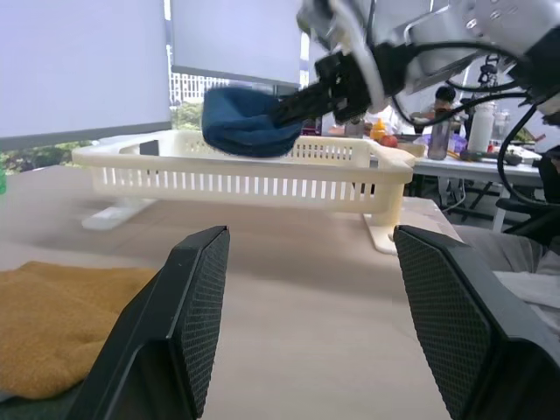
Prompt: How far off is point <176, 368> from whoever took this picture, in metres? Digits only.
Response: 0.060

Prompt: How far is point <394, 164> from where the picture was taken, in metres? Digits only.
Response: 0.336

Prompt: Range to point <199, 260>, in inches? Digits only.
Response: 3.0

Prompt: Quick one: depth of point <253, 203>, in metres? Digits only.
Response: 0.345

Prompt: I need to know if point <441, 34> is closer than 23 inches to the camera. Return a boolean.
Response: True

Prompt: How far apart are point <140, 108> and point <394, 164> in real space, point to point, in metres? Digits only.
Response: 0.932

